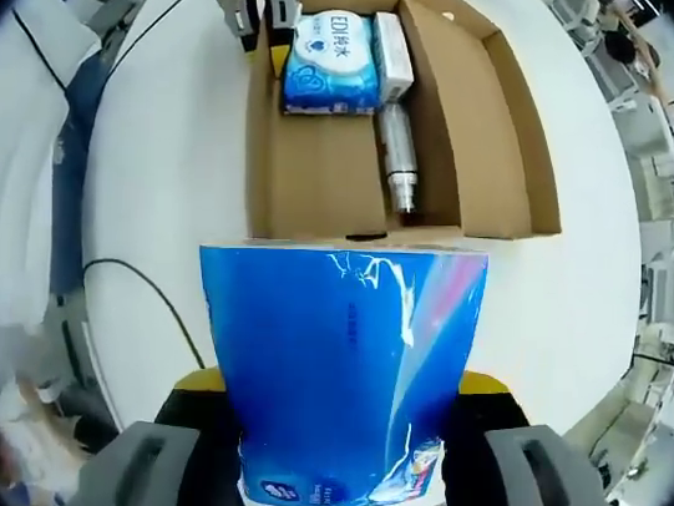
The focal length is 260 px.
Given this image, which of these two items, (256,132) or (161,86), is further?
(161,86)

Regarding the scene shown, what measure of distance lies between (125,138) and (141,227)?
133 millimetres

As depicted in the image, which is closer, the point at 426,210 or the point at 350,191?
the point at 426,210

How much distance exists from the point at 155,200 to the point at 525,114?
17.83 inches

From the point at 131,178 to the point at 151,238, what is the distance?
87mm

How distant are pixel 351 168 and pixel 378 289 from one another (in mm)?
214

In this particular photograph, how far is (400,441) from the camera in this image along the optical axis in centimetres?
7.0

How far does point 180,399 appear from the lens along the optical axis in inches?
2.69

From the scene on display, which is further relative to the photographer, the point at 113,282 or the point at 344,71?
the point at 113,282

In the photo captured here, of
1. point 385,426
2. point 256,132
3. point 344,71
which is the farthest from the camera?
point 344,71

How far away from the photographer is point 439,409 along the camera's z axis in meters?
0.072

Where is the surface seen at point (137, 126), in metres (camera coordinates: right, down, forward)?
(-0.261, -0.167, 0.242)

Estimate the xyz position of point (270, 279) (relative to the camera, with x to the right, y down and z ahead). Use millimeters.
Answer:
(-19, 8, 74)

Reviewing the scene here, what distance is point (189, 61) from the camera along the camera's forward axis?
0.817 ft

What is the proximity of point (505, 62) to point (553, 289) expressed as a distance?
329mm

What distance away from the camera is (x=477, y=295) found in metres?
0.076

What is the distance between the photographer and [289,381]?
0.071 meters

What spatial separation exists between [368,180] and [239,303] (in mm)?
219

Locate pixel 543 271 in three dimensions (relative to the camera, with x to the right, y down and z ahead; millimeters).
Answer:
(293, 25, 288)

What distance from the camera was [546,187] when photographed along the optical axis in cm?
22.2

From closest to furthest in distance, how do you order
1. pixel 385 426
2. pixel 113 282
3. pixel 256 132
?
pixel 385 426 → pixel 256 132 → pixel 113 282

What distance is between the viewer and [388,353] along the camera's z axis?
70 mm

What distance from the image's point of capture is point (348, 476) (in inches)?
2.63
